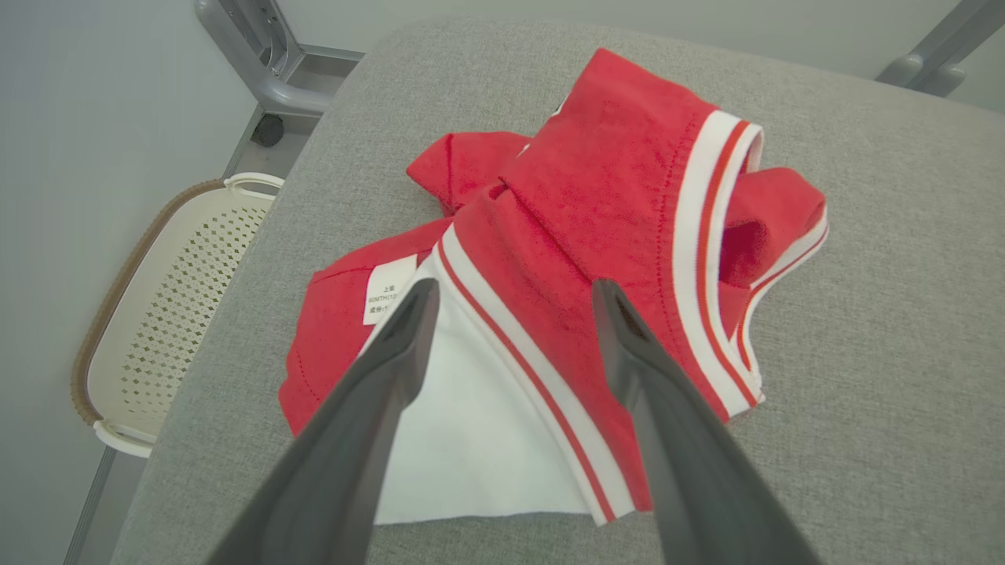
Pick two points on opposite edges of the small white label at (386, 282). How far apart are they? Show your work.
Physical size ≈ 3.4 cm
Edges: (362, 320), (402, 258)
Size in pixels = √((402 - 362)² + (320 - 258)²) = 74 px
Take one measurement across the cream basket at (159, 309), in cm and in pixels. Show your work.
Physical size ≈ 30.6 cm
Edges: (97, 436), (223, 180)
Size in pixels = √((223 - 97)² + (436 - 180)²) = 285 px
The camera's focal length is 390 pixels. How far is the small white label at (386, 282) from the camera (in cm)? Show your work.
Distance from the camera = focal length · physical size / size in pixels = 390 · 3.4 / 74 = 17.9 cm
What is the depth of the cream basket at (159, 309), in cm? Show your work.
Distance from the camera = focal length · physical size / size in pixels = 390 · 30.6 / 285 = 41.9 cm
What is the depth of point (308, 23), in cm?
64.4
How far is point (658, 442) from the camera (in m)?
0.067
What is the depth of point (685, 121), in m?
0.138
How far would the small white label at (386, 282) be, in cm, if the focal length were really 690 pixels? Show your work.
Distance from the camera = focal length · physical size / size in pixels = 690 · 3.4 / 74 = 31.7 cm
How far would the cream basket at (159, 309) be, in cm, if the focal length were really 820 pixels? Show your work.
Distance from the camera = focal length · physical size / size in pixels = 820 · 30.6 / 285 = 88.0 cm
